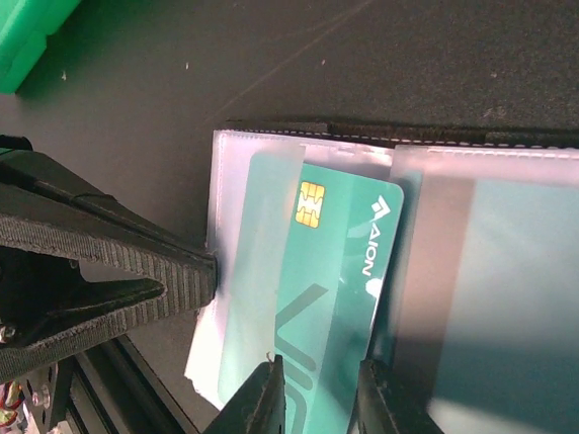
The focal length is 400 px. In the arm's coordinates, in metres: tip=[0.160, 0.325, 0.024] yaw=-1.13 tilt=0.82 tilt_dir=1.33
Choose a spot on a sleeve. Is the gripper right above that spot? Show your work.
Sleeve: pixel (229, 212)
Going straight down, the gripper lands at: (337, 375)
Error right in the picture ~ -0.044 m
Error up in the picture ~ 0.044 m
Picture right, in the arm's axes = (cos(yaw), sin(yaw)) = (cos(-1.13), sin(-1.13)) = (0.427, -0.904)
Picture up, in the arm's axes = (-sin(yaw), cos(yaw)) = (0.904, 0.427)
Move = error right * picture right + error up * picture up = -0.044 * (0.427, -0.904) + 0.044 * (0.904, 0.427) = (0.021, 0.059) m
Target = tip + move = (0.160, 0.325) + (0.021, 0.059) = (0.181, 0.384) m
Length of the move = sqrt(0.021**2 + 0.059**2) = 0.063 m
Lined up (within 0.02 m)? 0.063 >= 0.02, so no
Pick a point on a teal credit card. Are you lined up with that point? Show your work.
Teal credit card: pixel (335, 293)
Going straight down, the gripper lands at: (337, 375)
Error right in the picture ~ 0.000 m
Error up in the picture ~ 0.021 m
Picture right, in the arm's axes = (cos(yaw), sin(yaw)) = (cos(-1.13), sin(-1.13)) = (0.427, -0.904)
Picture up, in the arm's axes = (-sin(yaw), cos(yaw)) = (0.904, 0.427)
Move = error right * picture right + error up * picture up = 0.000 * (0.427, -0.904) + 0.021 * (0.904, 0.427) = (0.019, 0.009) m
Target = tip + move = (0.160, 0.325) + (0.019, 0.009) = (0.179, 0.334) m
Length of the move = sqrt(0.019**2 + 0.009**2) = 0.021 m
Lined up (within 0.02 m)? 0.021 >= 0.02, so no
